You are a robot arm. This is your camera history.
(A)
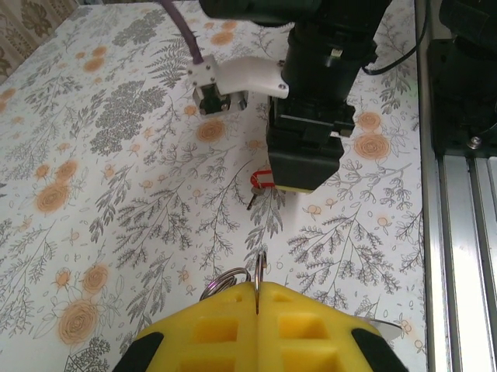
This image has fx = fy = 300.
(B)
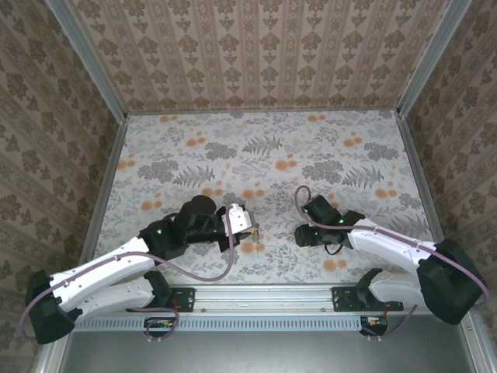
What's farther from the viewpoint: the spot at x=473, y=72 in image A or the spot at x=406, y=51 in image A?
The spot at x=406, y=51 in image A
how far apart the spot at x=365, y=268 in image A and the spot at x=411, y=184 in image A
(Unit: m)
About 0.106 metres
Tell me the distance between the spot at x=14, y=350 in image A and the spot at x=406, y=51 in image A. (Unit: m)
About 0.587 metres
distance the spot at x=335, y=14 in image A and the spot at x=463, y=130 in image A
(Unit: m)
About 0.241 metres
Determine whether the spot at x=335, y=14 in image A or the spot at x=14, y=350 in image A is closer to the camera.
The spot at x=335, y=14 in image A
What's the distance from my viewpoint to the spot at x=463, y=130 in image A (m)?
About 0.329 metres
